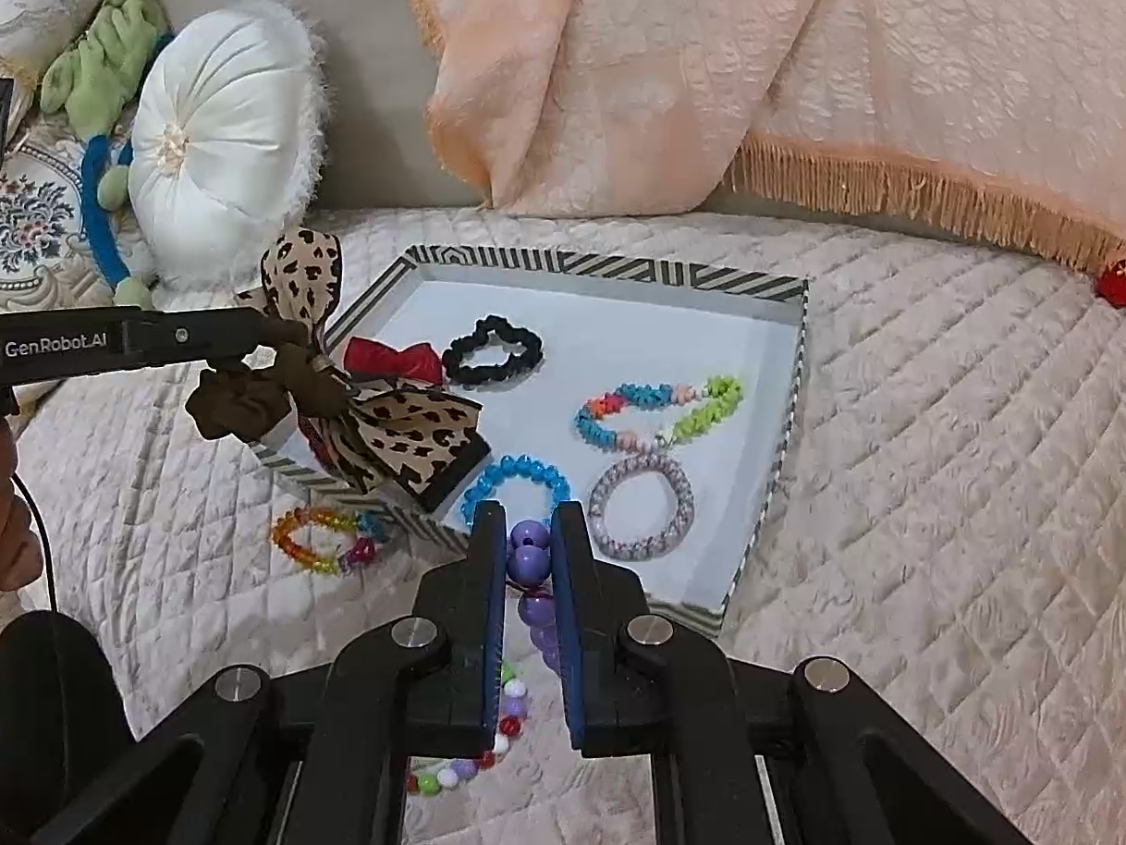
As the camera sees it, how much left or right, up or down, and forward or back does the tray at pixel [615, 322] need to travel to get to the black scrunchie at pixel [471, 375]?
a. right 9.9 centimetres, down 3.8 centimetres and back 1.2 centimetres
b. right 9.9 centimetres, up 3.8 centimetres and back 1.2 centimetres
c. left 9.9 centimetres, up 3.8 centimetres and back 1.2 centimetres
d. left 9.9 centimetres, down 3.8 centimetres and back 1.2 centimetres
d
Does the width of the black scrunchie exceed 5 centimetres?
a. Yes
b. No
a
